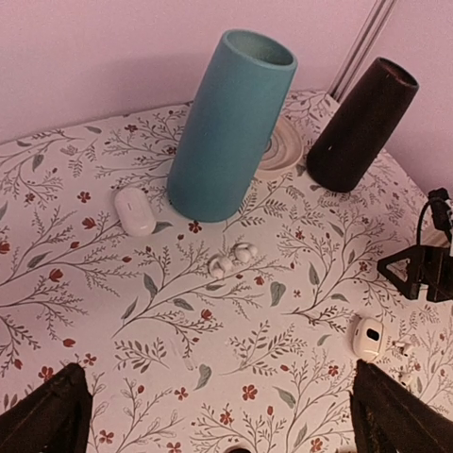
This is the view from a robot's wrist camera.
- From the fingertips, how would one move along the gripper's axes to arrive at the teal cup near [246, 80]?
- right: 2.1 centimetres, up: 8.6 centimetres and forward: 20.5 centimetres
- How much more must the gripper move forward for its fingers to be level with the black cylinder near [353, 137]?
- around 36.2 centimetres
- Need to align with the black cylinder near [353, 137]: what's my horizontal and vertical correction?
- right: 18.5 centimetres and up: 1.6 centimetres
- Tell the distance of the fingers tips to the white charging case near [131, 202].
- around 29.0 centimetres
